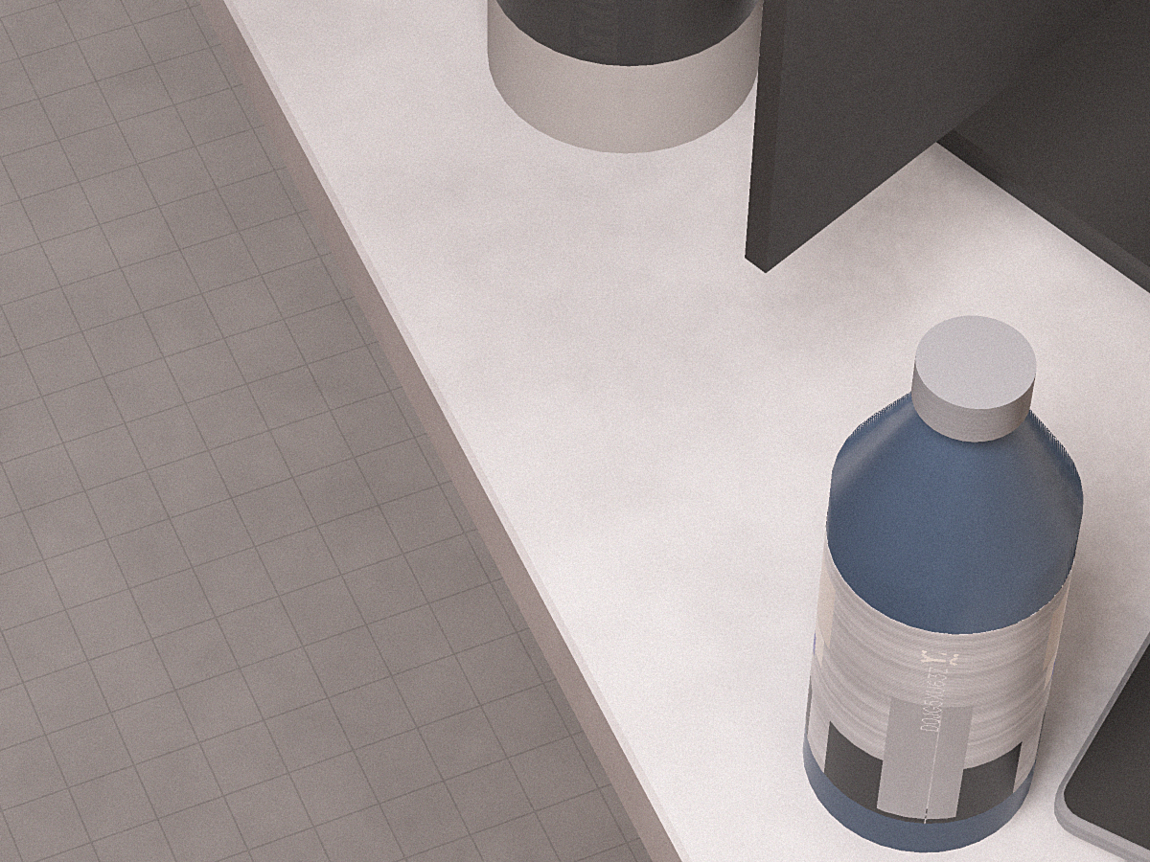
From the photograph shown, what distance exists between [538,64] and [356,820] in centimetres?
79.9

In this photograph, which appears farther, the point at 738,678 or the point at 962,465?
the point at 738,678

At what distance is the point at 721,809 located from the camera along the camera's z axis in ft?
3.637

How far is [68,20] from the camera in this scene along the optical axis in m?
2.314

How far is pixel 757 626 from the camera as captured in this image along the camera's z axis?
1.148 m

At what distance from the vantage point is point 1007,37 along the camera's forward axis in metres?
1.126

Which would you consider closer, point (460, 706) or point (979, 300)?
point (979, 300)

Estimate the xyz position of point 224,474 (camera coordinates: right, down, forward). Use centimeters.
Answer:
(-18.5, 2.3, 210.8)

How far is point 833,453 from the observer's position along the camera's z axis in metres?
1.188

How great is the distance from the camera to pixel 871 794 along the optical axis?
108.5 centimetres

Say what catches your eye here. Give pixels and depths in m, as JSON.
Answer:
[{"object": "bottle", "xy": [941, 599], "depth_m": 1.008}]

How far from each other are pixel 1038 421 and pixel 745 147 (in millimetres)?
275

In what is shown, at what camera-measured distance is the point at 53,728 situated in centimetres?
200.6

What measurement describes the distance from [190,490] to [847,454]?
1.110m

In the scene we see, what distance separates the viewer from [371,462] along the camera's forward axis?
2115 mm

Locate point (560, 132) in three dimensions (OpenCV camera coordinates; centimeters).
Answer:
(-0.5, -9.5, 126.1)

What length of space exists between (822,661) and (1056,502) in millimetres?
91

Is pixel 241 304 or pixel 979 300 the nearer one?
pixel 979 300
